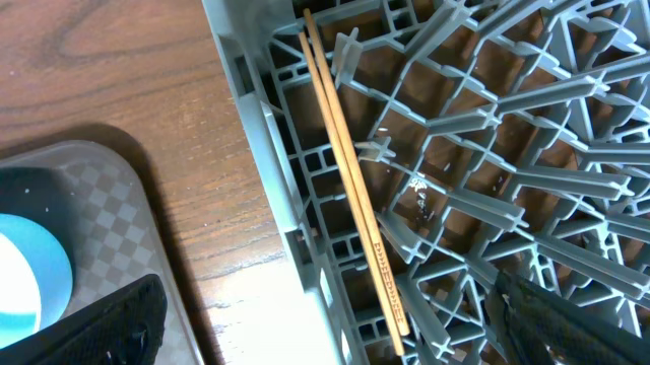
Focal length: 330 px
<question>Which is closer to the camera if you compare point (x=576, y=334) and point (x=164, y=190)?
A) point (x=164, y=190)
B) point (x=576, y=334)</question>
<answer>B)</answer>
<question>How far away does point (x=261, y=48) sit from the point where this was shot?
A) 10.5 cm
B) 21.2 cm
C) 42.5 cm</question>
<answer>B)</answer>
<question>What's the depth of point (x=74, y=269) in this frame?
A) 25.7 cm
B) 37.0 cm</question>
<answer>A)</answer>
